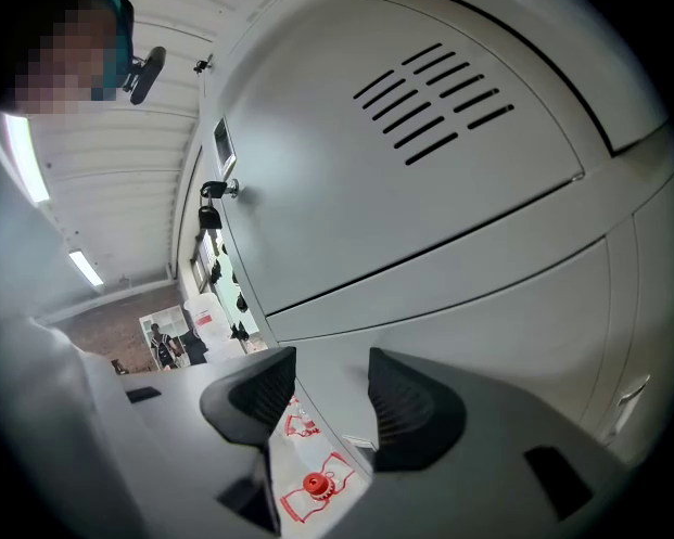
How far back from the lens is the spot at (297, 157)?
~10.1 cm

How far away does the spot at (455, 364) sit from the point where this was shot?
~7.3 cm

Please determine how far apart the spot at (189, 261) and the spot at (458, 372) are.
~412.2 cm

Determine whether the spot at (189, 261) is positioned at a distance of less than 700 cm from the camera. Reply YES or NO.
YES

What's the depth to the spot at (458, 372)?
~8.1 cm

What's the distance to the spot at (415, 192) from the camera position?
~7.1 cm

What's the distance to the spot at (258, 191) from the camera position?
~12.9 cm

